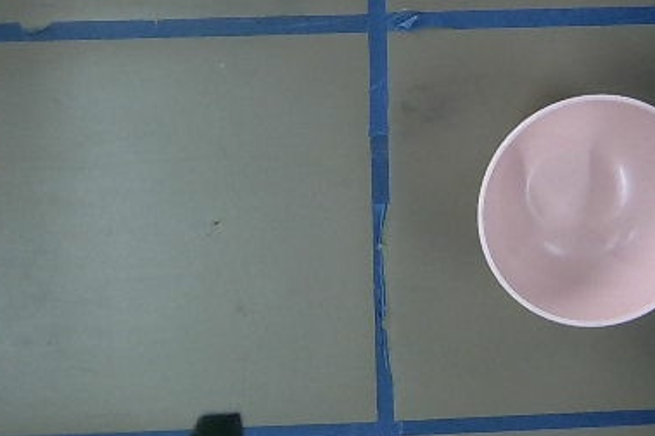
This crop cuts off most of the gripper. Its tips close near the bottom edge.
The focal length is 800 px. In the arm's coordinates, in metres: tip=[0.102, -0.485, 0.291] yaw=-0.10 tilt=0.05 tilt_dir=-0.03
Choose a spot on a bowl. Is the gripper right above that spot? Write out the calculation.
Bowl: pixel (597, 210)
Spot straight below the gripper: (423, 190)
Error right in the image ~ 0.098 m
Error up in the image ~ -0.014 m
Image right, in the arm's axes = (cos(yaw), sin(yaw)) = (cos(-0.10), sin(-0.10)) = (0.995, -0.100)
Image up, in the arm's axes = (-sin(yaw), cos(yaw)) = (0.100, 0.995)
Move = error right * image right + error up * image up = 0.098 * (0.995, -0.100) + (-0.014) * (0.100, 0.995) = (0.096, -0.024) m
Goal = tip + move = (0.102, -0.485) + (0.096, -0.024) = (0.198, -0.509) m
Length of the move = sqrt(0.096**2 + (-0.024)**2) = 0.099 m
Lined up (within 0.02 m)? 0.099 >= 0.02, so no
